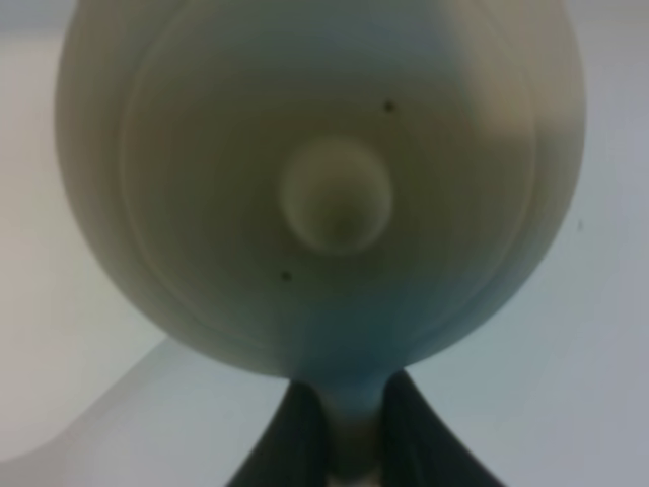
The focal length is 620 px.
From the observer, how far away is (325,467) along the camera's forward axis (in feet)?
0.336

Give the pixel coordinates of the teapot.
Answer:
[183,152]

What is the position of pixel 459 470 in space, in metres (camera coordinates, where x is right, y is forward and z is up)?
(0.018, 0.082, -0.030)

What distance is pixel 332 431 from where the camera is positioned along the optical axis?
107 mm

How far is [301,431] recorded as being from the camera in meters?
0.094

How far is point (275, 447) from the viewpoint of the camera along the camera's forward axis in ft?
0.295

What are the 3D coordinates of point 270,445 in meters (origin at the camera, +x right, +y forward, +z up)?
(-0.008, 0.091, -0.029)

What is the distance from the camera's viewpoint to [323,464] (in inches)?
3.97

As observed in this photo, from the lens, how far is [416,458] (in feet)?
0.280

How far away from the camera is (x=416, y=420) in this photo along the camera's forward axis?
0.313ft

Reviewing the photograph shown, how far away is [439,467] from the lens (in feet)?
0.273
